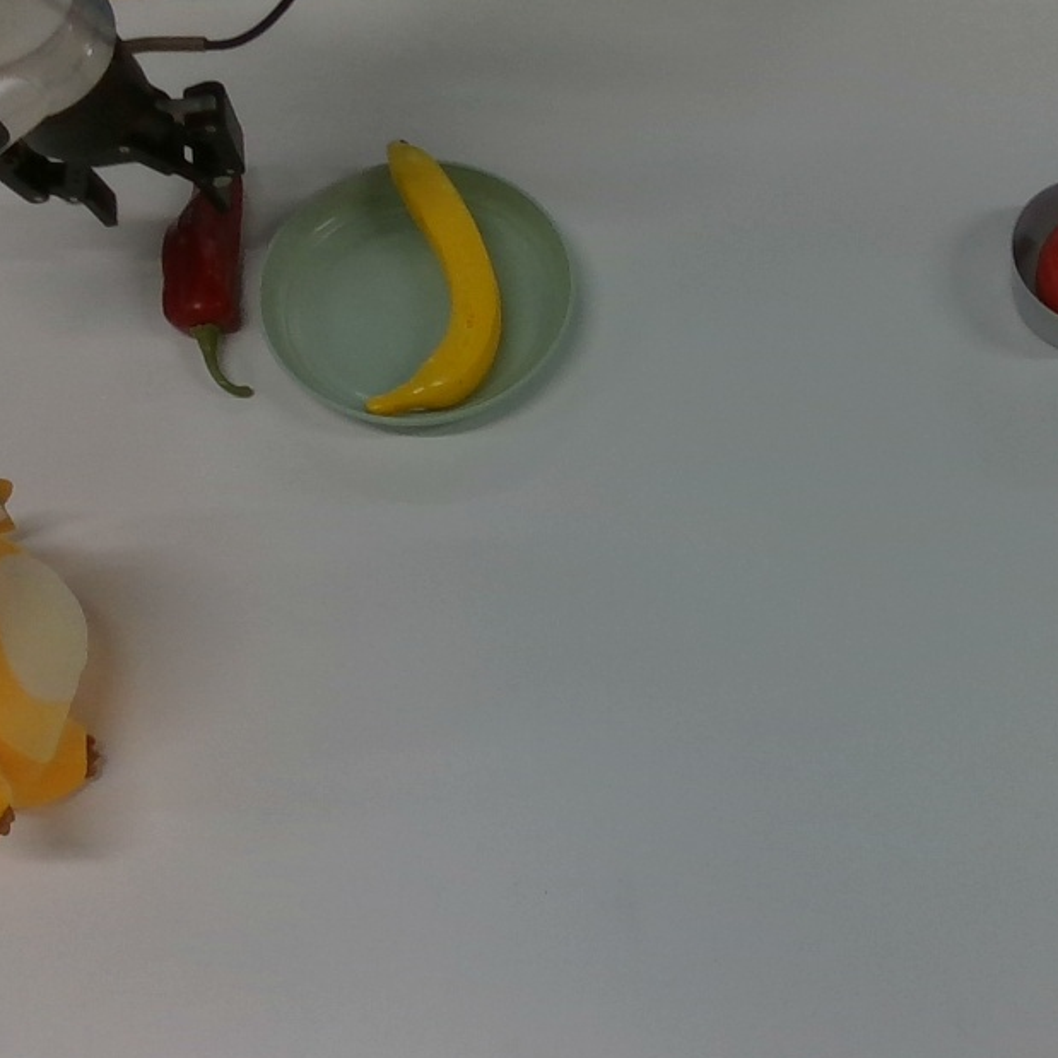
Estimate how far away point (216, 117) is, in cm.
83.9
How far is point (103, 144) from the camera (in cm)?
80.3
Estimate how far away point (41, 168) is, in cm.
88.7
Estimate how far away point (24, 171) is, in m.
0.867
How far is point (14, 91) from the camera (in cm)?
72.3
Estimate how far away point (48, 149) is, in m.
0.798
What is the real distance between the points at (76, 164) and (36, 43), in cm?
14.3
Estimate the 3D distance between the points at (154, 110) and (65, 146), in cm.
5.5
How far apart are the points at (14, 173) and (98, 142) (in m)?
0.095
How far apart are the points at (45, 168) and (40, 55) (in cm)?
18.6
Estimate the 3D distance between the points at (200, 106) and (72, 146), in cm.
7.6
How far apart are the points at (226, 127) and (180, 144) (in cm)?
3.9
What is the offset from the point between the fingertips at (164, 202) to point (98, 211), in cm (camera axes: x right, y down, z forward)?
-3.3, 1.0, -2.1
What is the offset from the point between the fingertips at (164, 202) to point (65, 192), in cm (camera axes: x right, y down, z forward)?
-4.0, 0.5, -5.1
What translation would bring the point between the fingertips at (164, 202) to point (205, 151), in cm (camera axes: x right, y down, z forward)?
4.1, -1.9, -4.9
